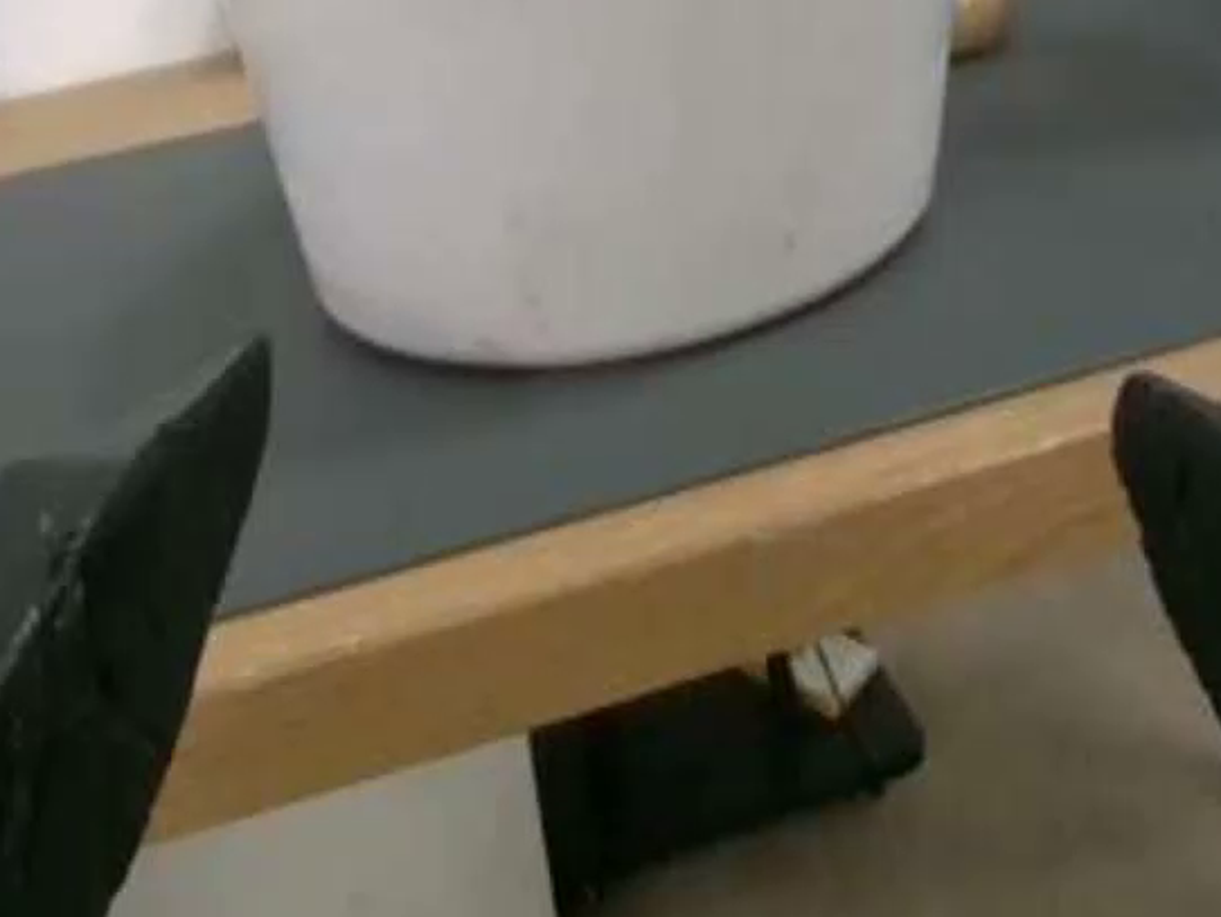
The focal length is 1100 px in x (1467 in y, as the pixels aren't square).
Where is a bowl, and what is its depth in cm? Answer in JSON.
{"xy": [604, 66], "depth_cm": 24.6}
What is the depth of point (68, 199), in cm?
49.3
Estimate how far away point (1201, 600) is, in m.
0.11
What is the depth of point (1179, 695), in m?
1.32
